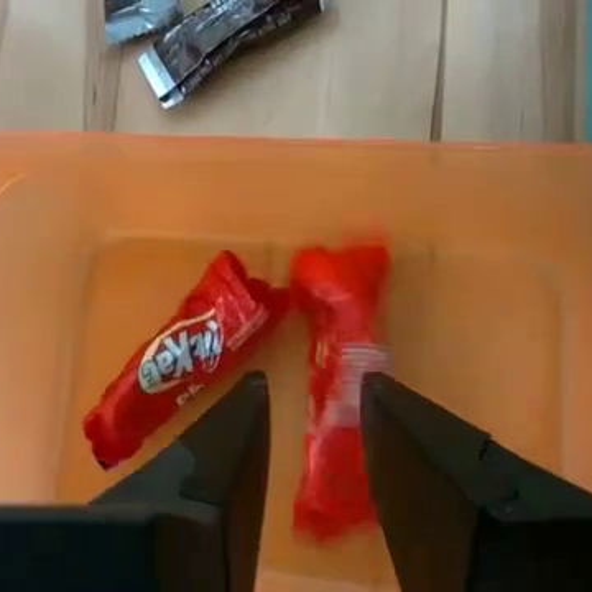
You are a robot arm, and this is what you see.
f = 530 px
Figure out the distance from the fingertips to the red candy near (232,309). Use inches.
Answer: approx 2.1 in
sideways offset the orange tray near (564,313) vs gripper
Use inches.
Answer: Looks like 3.2 in to the right.
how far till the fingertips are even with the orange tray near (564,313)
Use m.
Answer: Roughly 0.058 m.
